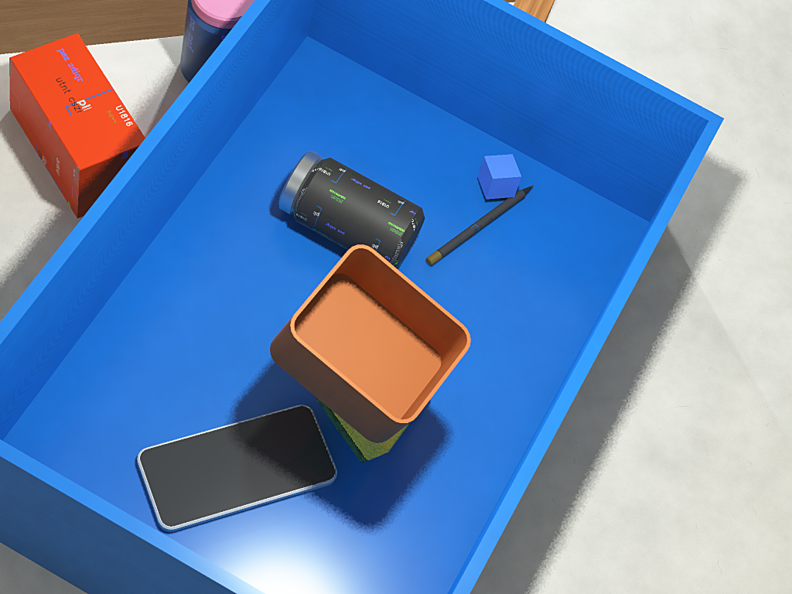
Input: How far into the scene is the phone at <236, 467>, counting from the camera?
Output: approx. 141 cm
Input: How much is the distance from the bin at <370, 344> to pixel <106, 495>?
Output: approx. 25 cm
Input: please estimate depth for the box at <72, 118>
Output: approx. 148 cm
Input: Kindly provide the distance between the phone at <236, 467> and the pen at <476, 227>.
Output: approx. 34 cm
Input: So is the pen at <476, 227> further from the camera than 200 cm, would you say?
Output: nope
